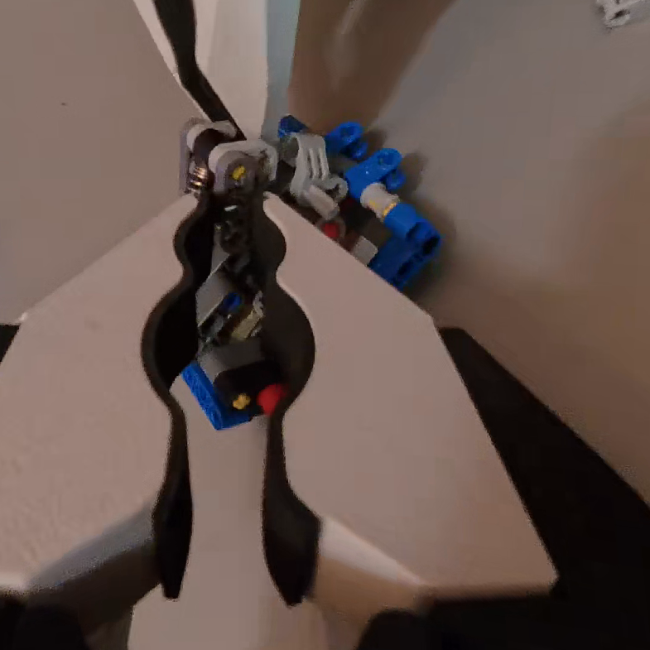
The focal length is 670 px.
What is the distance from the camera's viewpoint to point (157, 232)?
114 mm

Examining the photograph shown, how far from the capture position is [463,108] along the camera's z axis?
18.9 centimetres

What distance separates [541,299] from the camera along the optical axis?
0.558 ft

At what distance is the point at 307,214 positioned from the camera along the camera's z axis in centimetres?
16.0

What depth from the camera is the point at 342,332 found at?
9.8 cm

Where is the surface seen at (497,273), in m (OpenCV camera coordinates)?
(0.042, -0.014, 0.175)

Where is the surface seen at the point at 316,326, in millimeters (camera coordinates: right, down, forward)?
(-2, 0, 98)

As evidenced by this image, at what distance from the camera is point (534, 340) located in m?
0.168

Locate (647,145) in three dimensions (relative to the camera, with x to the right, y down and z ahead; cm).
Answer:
(7.6, -4.4, 17.0)

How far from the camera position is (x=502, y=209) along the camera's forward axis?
0.587ft

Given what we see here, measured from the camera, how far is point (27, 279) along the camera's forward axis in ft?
0.770

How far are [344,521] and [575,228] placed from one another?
123mm

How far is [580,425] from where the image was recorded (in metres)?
0.161
